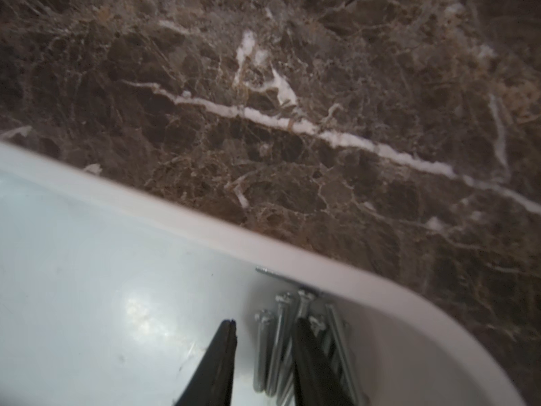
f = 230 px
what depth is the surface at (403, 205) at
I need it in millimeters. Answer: 114 mm
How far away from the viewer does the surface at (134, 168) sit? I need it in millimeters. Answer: 116 mm
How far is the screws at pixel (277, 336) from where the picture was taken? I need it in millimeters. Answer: 107 mm
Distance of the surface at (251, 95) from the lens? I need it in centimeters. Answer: 11.7 cm
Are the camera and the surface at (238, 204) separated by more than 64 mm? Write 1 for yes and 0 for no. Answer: 1
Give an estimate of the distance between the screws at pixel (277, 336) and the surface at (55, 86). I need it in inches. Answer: 6.6 in
